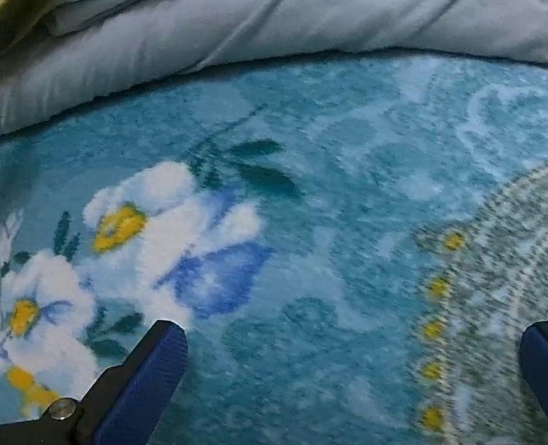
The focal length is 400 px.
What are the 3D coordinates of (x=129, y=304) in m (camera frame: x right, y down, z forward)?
(-0.058, 0.032, 0.147)

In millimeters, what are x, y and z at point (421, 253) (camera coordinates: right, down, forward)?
(47, 10, 122)

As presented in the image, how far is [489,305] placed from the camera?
107 mm

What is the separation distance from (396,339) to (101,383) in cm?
8.4

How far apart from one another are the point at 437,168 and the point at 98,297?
14.5cm

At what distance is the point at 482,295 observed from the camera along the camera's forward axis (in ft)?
0.358

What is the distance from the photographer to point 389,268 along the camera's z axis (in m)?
0.123

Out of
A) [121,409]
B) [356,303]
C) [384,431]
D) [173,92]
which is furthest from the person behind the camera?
[173,92]

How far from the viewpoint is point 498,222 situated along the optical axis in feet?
0.387

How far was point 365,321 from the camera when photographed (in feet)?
0.386

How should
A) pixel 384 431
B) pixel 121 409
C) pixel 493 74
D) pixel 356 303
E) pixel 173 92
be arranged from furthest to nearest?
pixel 173 92 → pixel 493 74 → pixel 356 303 → pixel 384 431 → pixel 121 409

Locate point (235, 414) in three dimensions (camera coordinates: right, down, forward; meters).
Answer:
(-0.014, 0.060, 0.116)

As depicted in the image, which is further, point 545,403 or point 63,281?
point 63,281

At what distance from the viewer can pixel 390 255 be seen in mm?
125

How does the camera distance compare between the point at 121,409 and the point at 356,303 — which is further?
the point at 356,303

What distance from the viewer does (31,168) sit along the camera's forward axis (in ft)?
0.709

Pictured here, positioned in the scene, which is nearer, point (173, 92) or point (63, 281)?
point (63, 281)

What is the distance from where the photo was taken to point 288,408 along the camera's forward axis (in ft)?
0.368

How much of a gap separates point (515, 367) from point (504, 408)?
0.042 feet

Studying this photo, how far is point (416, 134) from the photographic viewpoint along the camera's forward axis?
144 millimetres

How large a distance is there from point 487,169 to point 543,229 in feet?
0.101

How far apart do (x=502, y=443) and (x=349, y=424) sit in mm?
46

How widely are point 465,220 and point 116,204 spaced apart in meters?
0.147
